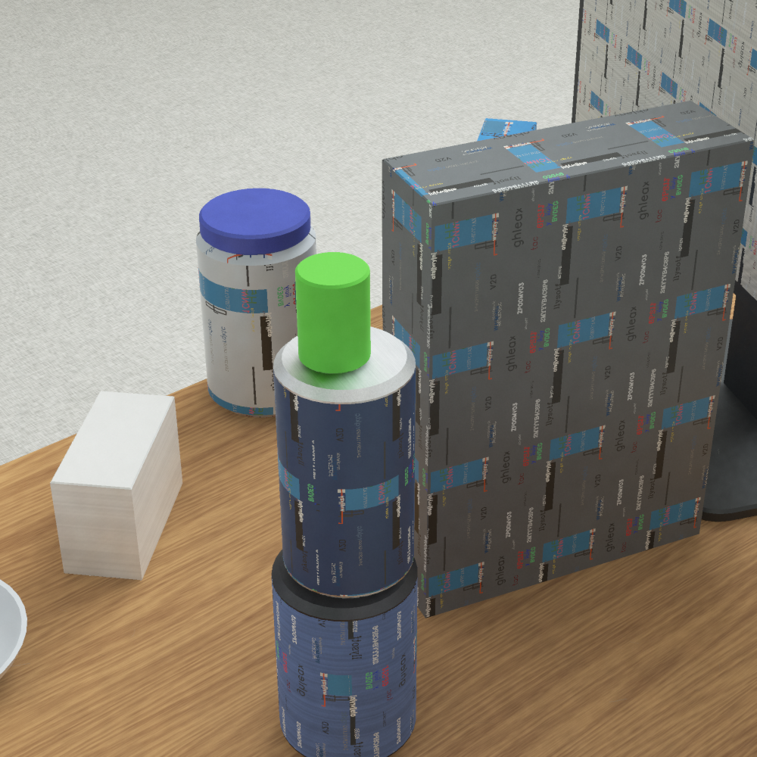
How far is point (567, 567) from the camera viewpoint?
0.908 m

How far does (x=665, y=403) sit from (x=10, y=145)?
2453 millimetres

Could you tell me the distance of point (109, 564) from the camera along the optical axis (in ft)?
2.972

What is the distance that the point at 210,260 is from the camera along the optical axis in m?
0.997

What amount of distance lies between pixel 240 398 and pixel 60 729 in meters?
0.306

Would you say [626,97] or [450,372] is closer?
[450,372]

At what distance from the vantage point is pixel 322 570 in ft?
2.353

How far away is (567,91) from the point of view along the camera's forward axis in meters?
3.321

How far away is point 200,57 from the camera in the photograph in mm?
3508

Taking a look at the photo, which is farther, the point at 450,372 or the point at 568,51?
the point at 568,51

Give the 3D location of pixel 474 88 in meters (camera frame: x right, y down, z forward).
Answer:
(0.215, -0.652, 3.339)

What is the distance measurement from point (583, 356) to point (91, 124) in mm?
2517

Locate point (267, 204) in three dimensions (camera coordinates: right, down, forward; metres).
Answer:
(-0.076, -0.119, 1.017)

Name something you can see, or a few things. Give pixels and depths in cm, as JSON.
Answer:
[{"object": "box", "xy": [562, 340], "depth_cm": 81.3}, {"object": "can", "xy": [345, 667], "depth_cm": 73.9}]

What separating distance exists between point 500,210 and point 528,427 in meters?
0.142

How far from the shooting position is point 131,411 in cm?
94.0

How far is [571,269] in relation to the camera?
0.791 m
